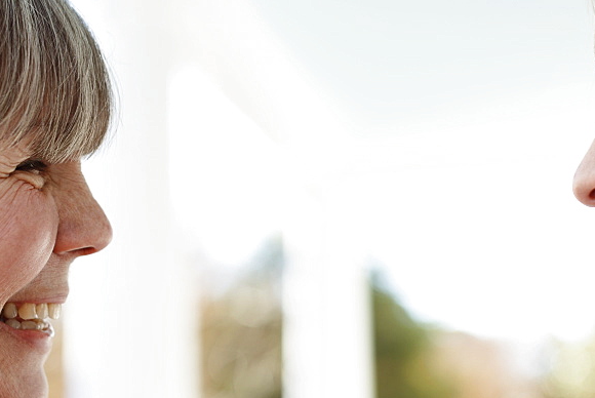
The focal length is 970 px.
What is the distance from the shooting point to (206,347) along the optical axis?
1025 cm

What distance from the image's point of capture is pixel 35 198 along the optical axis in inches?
47.7

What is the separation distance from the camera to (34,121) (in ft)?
3.85

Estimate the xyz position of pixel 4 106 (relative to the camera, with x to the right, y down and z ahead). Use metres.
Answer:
(-0.34, -0.11, 1.13)

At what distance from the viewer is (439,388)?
1106cm

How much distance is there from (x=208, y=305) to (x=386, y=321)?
2078 millimetres

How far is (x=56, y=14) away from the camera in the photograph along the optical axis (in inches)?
48.0

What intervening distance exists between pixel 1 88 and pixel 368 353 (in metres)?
8.87

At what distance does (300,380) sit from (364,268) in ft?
5.93

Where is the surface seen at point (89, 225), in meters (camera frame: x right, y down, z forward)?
(-0.27, 0.03, 1.27)

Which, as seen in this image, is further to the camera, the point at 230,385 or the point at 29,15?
the point at 230,385

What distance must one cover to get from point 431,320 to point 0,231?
404 inches

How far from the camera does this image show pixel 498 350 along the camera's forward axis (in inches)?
435

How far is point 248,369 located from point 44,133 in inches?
362

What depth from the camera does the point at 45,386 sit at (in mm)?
1291

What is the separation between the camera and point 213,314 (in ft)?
33.8

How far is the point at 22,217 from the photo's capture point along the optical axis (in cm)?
118

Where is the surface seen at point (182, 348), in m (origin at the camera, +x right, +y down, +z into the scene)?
(-0.50, 0.65, 4.20)

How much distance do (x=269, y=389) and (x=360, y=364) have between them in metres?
1.24
